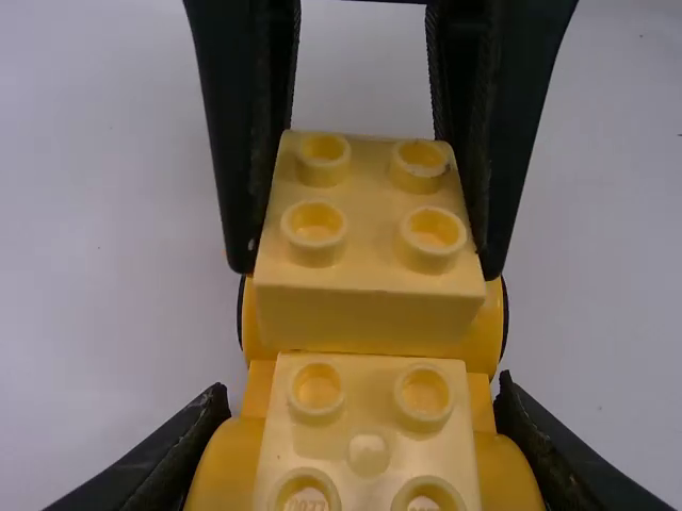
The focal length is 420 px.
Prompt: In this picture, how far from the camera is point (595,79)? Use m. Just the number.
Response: 0.206

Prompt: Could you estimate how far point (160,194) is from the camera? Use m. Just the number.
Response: 0.151

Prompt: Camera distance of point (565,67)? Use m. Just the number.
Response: 0.212

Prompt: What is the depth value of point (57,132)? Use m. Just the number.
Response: 0.173

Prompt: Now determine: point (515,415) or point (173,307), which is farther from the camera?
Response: point (173,307)

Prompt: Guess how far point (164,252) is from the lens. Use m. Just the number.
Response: 0.134

